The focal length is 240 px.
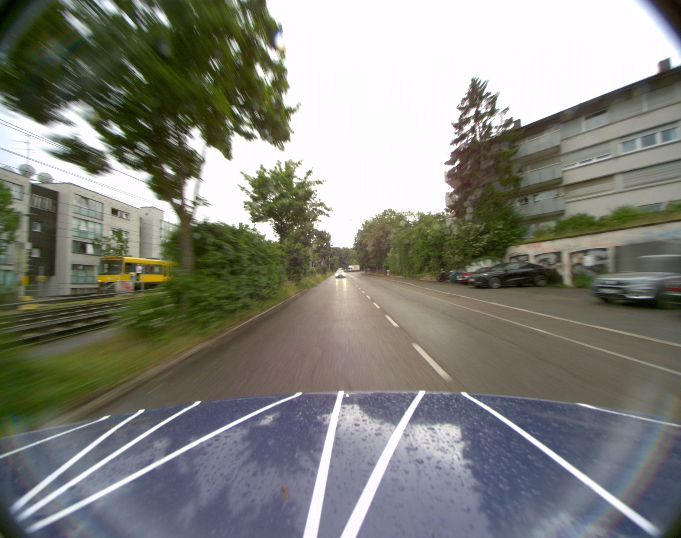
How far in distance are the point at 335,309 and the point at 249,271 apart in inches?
149

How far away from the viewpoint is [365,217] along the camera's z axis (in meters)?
61.6

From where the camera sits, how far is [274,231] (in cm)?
1593

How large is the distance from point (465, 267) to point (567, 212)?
1004 centimetres

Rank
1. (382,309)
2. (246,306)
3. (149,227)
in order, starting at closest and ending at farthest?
(246,306), (382,309), (149,227)

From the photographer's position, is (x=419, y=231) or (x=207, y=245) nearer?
(x=207, y=245)

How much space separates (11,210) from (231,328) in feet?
92.9

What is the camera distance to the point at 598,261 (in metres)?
12.7

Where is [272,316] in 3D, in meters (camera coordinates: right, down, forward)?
(-2.63, 1.70, 9.03)

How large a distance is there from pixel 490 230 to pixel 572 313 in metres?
13.6

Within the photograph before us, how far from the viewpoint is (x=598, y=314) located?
7.69 metres

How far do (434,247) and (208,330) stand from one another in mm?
23045

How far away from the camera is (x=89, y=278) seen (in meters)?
28.9

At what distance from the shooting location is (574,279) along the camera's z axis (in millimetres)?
14020

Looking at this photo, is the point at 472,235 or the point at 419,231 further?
the point at 419,231

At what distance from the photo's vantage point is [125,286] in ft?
56.6

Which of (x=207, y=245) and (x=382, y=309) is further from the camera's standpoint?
(x=382, y=309)

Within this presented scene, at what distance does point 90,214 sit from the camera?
95.8 ft

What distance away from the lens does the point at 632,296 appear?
736cm

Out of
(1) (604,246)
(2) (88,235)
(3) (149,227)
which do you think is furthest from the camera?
(3) (149,227)

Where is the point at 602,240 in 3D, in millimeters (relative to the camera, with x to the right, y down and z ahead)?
(13557, -1634, 12455)

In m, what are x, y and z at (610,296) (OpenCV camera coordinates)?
(8.80, 0.82, 7.82)

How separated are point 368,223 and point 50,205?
50.1m
